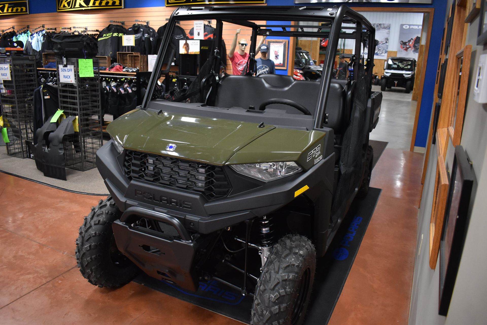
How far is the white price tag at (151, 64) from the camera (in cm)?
755.1
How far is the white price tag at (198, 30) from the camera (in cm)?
612.1
